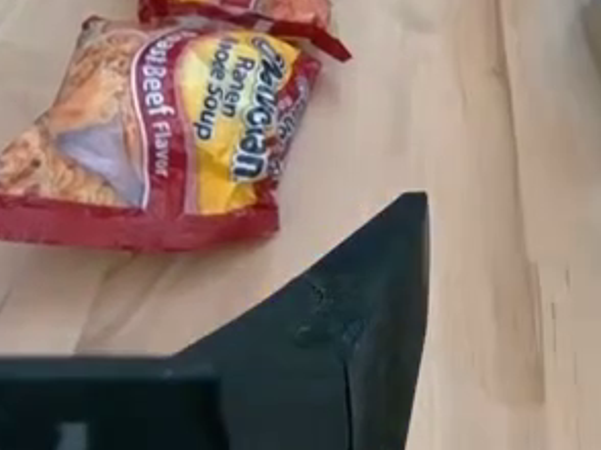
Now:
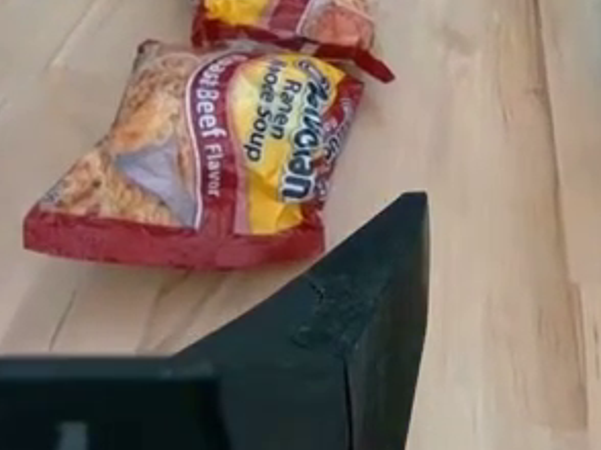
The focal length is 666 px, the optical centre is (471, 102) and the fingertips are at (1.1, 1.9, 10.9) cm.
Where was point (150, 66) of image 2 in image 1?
[94, 42]
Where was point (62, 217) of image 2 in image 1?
out of view
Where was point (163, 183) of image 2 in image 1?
[107, 163]
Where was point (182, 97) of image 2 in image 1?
[128, 74]
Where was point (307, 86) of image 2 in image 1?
[261, 64]
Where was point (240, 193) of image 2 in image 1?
[189, 172]
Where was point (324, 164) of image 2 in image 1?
[278, 143]
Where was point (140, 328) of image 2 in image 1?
[84, 311]
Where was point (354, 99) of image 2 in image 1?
[310, 78]
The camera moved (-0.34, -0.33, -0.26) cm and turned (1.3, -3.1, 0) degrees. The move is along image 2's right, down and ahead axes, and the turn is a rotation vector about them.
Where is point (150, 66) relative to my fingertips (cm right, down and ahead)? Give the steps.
Same point in image 1: (94, 42)
Lens distortion: small
Corrected for the turn = (94, 42) rotated by (-1.3, 3.1, 0) degrees = (141, 59)
Parallax in x = 141 − 150 = -9 px, too small to triangulate
Depth by eye ≈ 30.3 cm
Right of the camera ≈ -14.8 cm
Down from the camera ≈ -1.7 cm
From the fingertips = (right, down, depth) − fingertips = (-14.8, -1.7, 30.3) − (1.1, 1.9, 10.9) = (-15.9, -3.6, 19.4) cm
Between the fingers? no
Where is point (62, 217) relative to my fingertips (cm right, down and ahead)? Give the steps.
Same point in image 1: out of view, so can't triangulate
Depth by eye ≈ 23.7 cm
Right of the camera = (x − centre x) × depth / focal length = (62 − 471) × 23.7 / 666 = -14.6 cm
Down from the camera = (y − centre y) × depth / focal length = (217 − 102) × 23.7 / 666 = 4.1 cm
From the fingertips = (right, down, depth) − fingertips = (-14.6, 4.1, 23.7) − (1.1, 1.9, 10.9) = (-15.7, 2.2, 12.8) cm
Between the fingers? no
